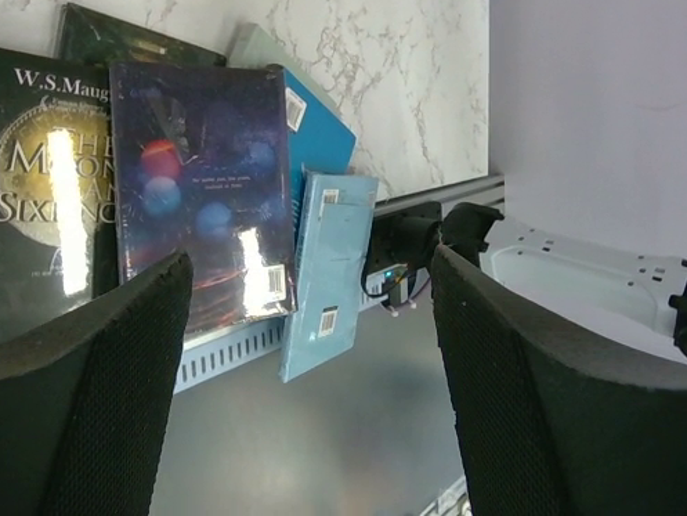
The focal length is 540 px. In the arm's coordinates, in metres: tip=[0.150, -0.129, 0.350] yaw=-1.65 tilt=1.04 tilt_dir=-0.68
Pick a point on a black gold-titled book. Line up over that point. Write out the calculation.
Black gold-titled book: pixel (31, 238)
Where the gripper would land: (1, 185)
Error right in the image: about 0.017 m
Error up in the image: about -0.041 m
Image right, in the arm's axes = (cos(yaw), sin(yaw)) = (cos(-1.65), sin(-1.65)) = (-0.079, -0.997)
Image up, in the arm's axes = (-sin(yaw), cos(yaw)) = (0.997, -0.079)
Move = error right * image right + error up * image up = 0.017 * (-0.079, -0.997) + (-0.041) * (0.997, -0.079) = (-0.042, -0.014) m
Target = tip + move = (0.150, -0.129) + (-0.042, -0.014) = (0.108, -0.143) m
Length of the move = sqrt((-0.042)^2 + (-0.014)^2) = 0.044 m
Lined up already (within 0.02 m)? 0.044 >= 0.02, so no
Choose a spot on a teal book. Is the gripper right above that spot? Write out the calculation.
Teal book: pixel (337, 208)
Where the gripper would land: (1, 185)
Error right in the image: about 0.318 m
Error up in the image: about -0.043 m
Image right, in the arm's axes = (cos(yaw), sin(yaw)) = (cos(-1.65), sin(-1.65)) = (-0.079, -0.997)
Image up, in the arm's axes = (-sin(yaw), cos(yaw)) = (0.997, -0.079)
Move = error right * image right + error up * image up = 0.318 * (-0.079, -0.997) + (-0.043) * (0.997, -0.079) = (-0.068, -0.314) m
Target = tip + move = (0.150, -0.129) + (-0.068, -0.314) = (0.082, -0.443) m
Length of the move = sqrt((-0.068)^2 + (-0.314)^2) = 0.321 m
Lined up (within 0.02 m)? 0.321 >= 0.02, so no
